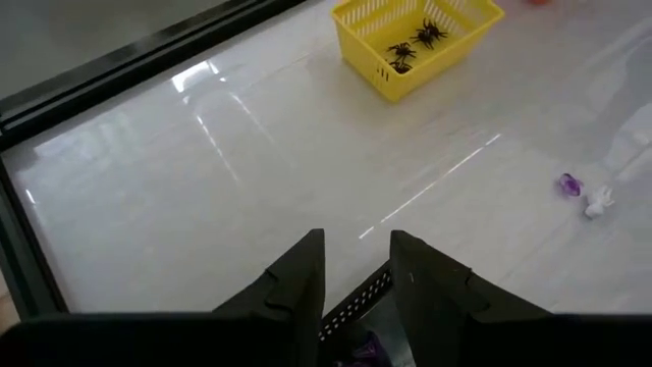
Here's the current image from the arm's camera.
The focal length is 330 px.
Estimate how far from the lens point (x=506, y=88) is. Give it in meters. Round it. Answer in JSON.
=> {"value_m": 0.37}
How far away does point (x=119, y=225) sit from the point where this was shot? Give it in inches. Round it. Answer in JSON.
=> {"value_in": 12}
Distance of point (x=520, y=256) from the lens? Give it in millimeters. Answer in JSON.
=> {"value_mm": 294}
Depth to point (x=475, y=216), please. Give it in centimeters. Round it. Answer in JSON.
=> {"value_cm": 31}
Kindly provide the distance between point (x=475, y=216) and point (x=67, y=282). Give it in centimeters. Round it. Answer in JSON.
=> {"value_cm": 36}
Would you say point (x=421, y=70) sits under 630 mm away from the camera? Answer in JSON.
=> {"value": true}
